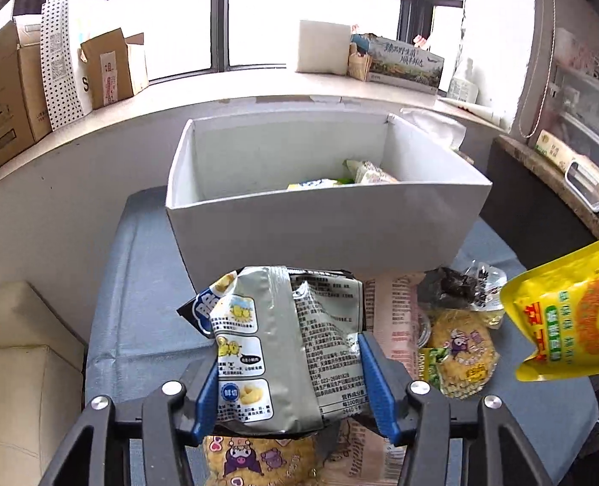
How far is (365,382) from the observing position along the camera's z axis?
0.312 feet

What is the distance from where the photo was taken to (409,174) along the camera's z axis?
33.7 centimetres

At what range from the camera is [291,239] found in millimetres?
184

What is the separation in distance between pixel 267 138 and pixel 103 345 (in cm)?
31.0

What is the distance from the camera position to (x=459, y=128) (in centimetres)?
36.0

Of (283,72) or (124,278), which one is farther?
(283,72)

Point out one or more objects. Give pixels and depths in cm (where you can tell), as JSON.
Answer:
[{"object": "grey chip bag", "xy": [285, 340], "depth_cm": 10.1}, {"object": "white box", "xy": [327, 225], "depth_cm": 18.4}, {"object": "dark packet", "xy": [455, 289], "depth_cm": 24.0}, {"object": "yellow Kuromi pack", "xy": [259, 468], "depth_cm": 11.6}, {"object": "pink wrapper", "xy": [391, 315], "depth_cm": 17.4}, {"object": "counter", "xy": [557, 174]}]

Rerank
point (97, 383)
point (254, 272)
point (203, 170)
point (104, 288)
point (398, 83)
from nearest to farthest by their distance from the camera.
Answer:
point (254, 272)
point (97, 383)
point (104, 288)
point (203, 170)
point (398, 83)

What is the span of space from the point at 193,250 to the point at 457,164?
0.919 feet

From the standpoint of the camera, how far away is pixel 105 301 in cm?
22.2

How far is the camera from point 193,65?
69.9cm

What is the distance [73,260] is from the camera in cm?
40.5

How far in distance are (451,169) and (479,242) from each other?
0.142 m

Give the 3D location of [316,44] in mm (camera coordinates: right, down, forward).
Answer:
(51, -582, 600)

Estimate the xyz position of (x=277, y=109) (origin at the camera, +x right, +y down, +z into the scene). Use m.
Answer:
(-0.033, -0.211, 0.373)

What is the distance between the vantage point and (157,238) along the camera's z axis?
0.296m

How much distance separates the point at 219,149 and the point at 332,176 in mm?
170

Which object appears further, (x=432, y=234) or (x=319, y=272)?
(x=432, y=234)
